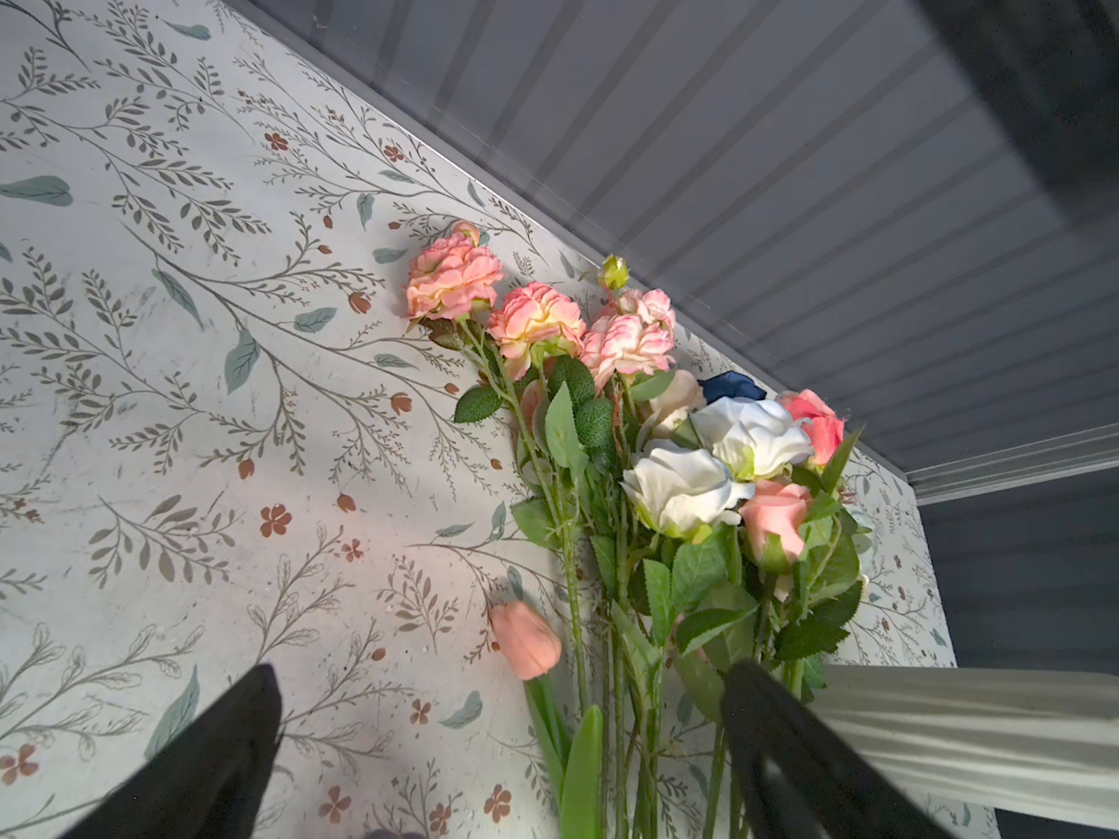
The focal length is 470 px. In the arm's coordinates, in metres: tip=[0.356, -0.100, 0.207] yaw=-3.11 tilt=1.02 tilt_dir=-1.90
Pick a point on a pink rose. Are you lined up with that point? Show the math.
Pink rose: pixel (536, 324)
Where the gripper would land if lowered straight down: (311, 679)
Gap right in the picture ~ 0.107 m
Gap up in the picture ~ 0.211 m
Picture right, in the arm's axes = (cos(yaw), sin(yaw)) = (cos(-3.11), sin(-3.11)) = (-1.000, -0.032)
Picture up, in the arm's axes = (-sin(yaw), cos(yaw)) = (0.032, -1.000)
Move = gap right * picture right + gap up * picture up = 0.107 * (-1.000, -0.032) + 0.211 * (0.032, -1.000) = (-0.100, -0.214) m
Target = tip + move = (0.356, -0.100) + (-0.100, -0.214) = (0.256, -0.314) m
Distance to move = sqrt((-0.100)**2 + (-0.214)**2) = 0.236 m
Lined up (within 0.02 m)? 0.236 >= 0.02, so no
